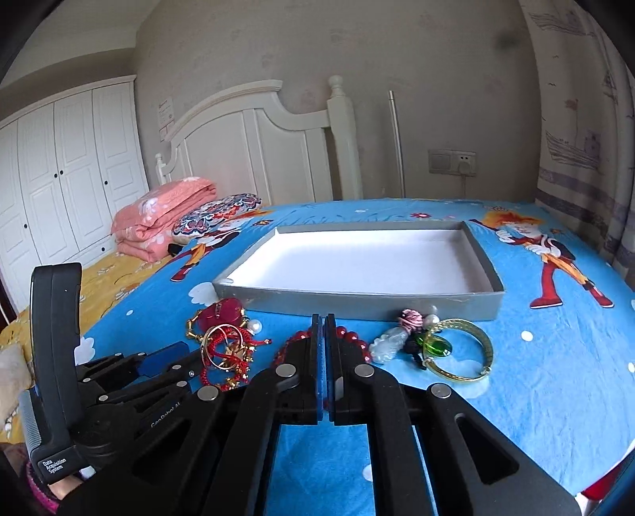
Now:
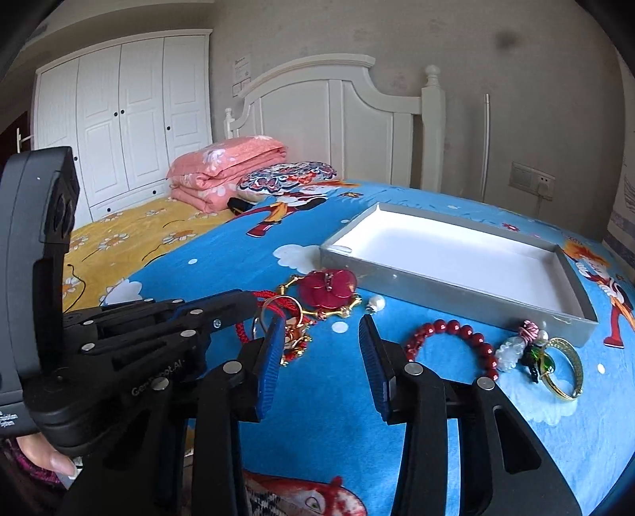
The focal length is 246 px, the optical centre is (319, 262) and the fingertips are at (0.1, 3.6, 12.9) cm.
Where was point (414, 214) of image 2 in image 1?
[312, 230]
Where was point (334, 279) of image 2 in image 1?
[223, 308]
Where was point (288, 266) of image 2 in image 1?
[198, 302]
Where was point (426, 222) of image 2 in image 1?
[325, 235]
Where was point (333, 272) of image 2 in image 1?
[223, 302]
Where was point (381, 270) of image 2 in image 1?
[262, 293]
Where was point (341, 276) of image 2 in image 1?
[229, 304]
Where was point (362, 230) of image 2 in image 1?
[260, 257]
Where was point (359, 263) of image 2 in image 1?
[242, 290]
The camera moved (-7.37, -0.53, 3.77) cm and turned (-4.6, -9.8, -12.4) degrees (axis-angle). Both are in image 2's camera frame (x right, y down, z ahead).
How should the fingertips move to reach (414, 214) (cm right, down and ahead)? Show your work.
In image 1: (312, 230)
Lens distortion: too large to triangulate
Estimated depth ≈ 33.2 cm
Right of the camera ≈ 13.7 cm
Down from the camera ≈ -6.9 cm
Offset = (right, down, depth) − fingertips = (13.7, -6.9, 33.2) − (0.1, 3.6, 12.9) = (13.6, -10.5, 20.3) cm
Between the fingers? no
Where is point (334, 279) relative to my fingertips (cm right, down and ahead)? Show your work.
In image 1: (223, 308)
Lens distortion: too large to triangulate
Estimated depth ≈ 20.7 cm
Right of the camera = (x − centre x) × depth / focal length = (334 − 319) × 20.7 / 246 = 1.3 cm
Down from the camera = (y − centre y) × depth / focal length = (279 − 262) × 20.7 / 246 = 1.4 cm
Offset = (right, down, depth) − fingertips = (1.3, 1.4, 20.7) − (0.1, 3.6, 12.9) = (1.2, -2.2, 7.8) cm
Between the fingers? no
